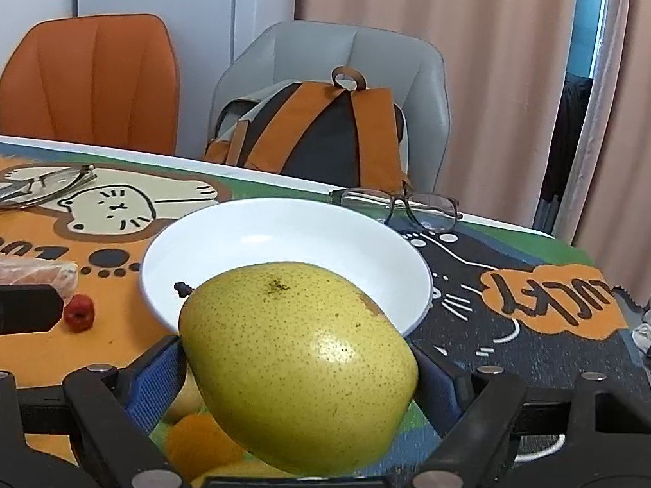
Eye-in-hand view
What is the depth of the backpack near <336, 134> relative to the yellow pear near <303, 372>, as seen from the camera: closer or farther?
Farther
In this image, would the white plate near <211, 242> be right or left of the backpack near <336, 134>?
Left
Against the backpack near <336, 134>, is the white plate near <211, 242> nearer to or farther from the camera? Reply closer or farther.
Closer
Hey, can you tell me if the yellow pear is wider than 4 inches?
No
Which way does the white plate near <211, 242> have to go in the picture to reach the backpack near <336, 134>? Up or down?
Up
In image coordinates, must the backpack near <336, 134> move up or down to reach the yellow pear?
Down
